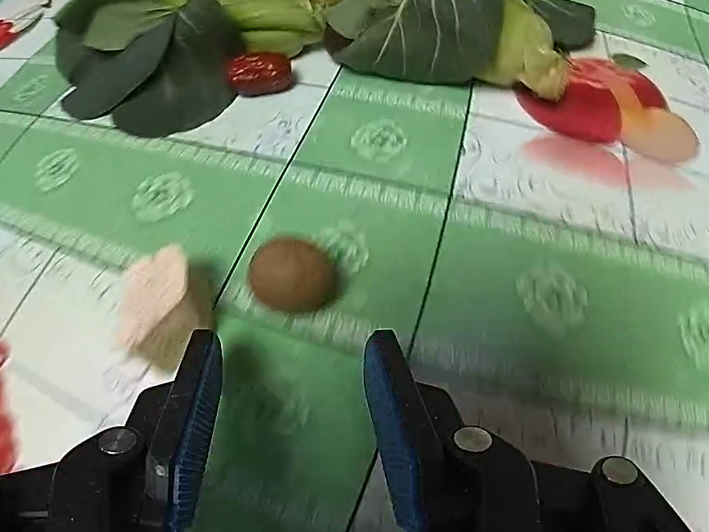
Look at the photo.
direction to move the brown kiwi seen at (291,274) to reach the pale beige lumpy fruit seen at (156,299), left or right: left
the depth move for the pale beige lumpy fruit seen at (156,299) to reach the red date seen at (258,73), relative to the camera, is farther
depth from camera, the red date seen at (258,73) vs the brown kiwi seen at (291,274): farther
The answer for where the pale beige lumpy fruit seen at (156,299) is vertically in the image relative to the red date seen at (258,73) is down.
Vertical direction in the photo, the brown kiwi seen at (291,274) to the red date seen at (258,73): up.
